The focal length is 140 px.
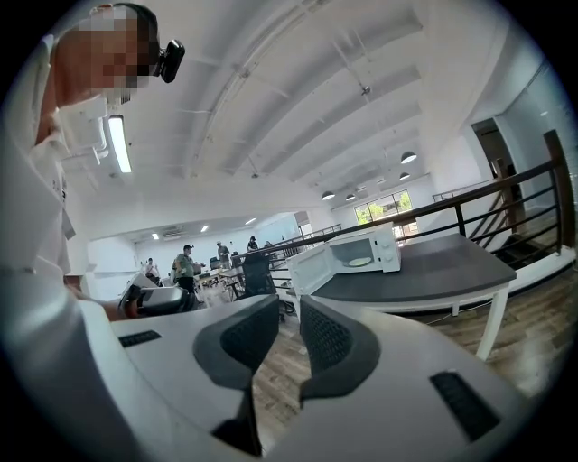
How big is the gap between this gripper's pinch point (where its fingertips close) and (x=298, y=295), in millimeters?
708

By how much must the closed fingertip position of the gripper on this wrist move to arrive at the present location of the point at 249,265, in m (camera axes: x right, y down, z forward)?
(-0.652, 0.571, 2.198)

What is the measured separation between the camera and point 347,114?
2735mm

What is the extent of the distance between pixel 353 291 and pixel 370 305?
13.0 cm

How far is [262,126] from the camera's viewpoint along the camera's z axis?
9.104 ft

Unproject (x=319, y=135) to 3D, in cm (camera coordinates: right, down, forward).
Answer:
(94.9, -282.0, 356.4)

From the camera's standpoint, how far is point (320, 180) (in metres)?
6.389

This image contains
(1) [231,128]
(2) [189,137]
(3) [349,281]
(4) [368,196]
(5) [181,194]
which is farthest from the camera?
(4) [368,196]

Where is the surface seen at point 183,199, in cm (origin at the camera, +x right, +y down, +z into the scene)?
(-278.7, -81.5, 313.1)

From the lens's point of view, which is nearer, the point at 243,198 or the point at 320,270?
the point at 320,270

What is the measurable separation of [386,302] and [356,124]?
4.627 m

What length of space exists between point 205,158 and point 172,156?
0.864m

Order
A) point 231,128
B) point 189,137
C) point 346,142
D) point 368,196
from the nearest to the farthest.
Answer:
point 189,137
point 231,128
point 346,142
point 368,196

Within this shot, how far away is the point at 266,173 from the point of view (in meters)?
4.986

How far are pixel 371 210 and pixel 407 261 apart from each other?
6402mm

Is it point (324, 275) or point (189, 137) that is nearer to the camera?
point (324, 275)

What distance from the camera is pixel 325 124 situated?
3154 millimetres

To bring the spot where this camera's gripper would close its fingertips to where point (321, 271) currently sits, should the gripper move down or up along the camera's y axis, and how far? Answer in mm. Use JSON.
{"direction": "down", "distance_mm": 218}

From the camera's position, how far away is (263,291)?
219.3 centimetres

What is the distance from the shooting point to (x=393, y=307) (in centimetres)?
45.2

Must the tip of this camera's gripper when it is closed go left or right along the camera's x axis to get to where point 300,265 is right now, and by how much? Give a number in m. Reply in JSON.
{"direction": "right", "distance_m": 0.080}

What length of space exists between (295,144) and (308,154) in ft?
2.512

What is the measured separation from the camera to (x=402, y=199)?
5582 millimetres

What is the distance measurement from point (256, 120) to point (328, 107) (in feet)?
5.897

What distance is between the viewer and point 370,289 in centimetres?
60.5

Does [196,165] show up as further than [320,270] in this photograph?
Yes

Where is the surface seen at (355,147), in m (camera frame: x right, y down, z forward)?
(2.487, -3.030, 4.274)
